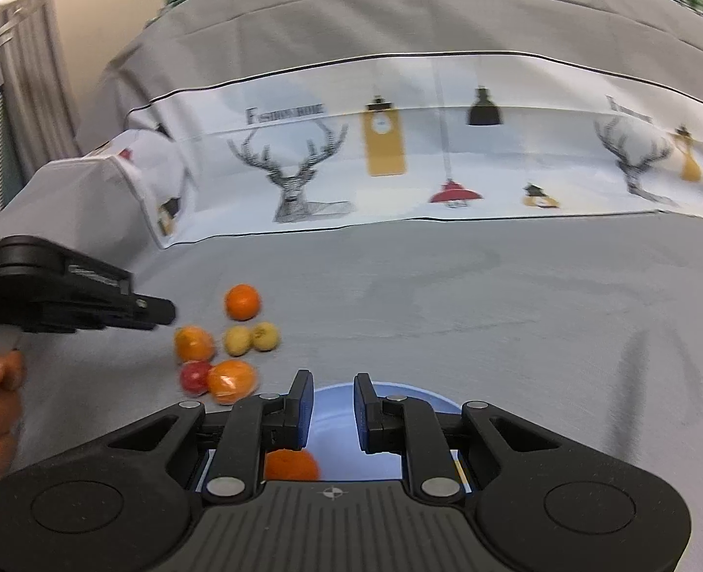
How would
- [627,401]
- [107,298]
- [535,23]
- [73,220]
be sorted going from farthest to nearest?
[535,23], [73,220], [627,401], [107,298]

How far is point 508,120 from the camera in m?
0.503

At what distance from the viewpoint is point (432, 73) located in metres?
0.491

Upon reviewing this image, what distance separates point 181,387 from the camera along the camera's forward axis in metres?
0.281

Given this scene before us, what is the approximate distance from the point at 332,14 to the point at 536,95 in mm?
348

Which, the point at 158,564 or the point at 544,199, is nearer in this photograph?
the point at 158,564

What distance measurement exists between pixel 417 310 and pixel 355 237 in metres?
0.160

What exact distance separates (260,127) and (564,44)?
1.761 feet

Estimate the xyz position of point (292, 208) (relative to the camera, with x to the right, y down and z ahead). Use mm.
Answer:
(-92, -121, 561)

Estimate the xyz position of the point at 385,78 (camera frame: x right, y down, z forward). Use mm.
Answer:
(57, -325, 508)

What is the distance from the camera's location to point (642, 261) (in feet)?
1.182

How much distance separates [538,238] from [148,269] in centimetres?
53.3

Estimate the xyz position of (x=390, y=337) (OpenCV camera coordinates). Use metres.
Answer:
(0.035, 0.047, 0.328)

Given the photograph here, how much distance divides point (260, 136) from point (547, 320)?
50.1cm

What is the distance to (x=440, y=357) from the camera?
302 millimetres

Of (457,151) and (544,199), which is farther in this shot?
(457,151)

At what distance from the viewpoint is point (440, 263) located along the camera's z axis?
1.330 feet

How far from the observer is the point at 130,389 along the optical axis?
0.968 ft

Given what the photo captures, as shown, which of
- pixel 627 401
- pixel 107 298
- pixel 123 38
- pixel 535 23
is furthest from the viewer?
pixel 123 38

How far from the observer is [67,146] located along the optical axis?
0.737 meters

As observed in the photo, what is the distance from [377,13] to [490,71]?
0.198 m

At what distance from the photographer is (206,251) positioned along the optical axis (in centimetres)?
48.6

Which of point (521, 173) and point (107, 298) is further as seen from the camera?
point (521, 173)
